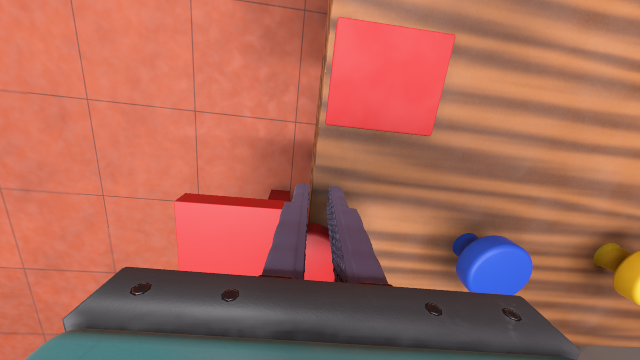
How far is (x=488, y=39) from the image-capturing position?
18.2 centimetres

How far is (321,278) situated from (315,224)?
0.137 feet

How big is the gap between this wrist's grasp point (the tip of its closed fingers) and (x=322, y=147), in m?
0.04

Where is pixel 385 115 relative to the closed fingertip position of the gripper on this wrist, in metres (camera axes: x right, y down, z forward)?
(0.054, -0.067, -0.018)

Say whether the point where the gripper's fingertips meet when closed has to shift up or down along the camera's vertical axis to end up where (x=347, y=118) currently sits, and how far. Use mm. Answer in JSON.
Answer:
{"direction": "up", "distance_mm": 64}

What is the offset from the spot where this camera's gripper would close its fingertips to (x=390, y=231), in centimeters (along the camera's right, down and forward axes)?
(6.9, 3.4, 1.9)

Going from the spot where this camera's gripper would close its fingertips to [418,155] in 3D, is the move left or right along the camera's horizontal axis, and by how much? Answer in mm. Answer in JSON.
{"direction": "right", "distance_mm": 87}

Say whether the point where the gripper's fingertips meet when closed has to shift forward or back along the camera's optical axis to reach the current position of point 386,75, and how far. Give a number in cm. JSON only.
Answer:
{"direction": "back", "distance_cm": 2.6}

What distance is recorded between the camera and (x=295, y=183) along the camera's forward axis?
101.3 centimetres

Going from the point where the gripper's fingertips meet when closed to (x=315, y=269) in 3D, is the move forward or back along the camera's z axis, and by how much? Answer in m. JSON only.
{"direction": "back", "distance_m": 0.027}

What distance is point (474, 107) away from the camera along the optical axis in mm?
197

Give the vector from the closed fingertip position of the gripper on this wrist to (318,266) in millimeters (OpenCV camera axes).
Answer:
(1, 50, -27)

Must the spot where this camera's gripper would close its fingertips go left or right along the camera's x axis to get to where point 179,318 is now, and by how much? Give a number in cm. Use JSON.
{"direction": "left", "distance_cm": 3.2}

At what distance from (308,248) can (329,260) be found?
0.063 ft

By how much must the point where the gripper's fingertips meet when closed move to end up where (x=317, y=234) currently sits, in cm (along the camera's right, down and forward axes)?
(0.0, 2.4, -3.4)

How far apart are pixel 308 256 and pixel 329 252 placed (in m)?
0.02

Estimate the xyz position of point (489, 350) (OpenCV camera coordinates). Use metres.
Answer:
(0.043, 0.043, 0.060)

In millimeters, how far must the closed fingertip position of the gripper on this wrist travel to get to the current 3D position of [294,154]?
784

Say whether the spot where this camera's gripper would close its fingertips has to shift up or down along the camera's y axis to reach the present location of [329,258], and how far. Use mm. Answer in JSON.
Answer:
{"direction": "down", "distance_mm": 44}

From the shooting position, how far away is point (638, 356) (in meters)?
1.18
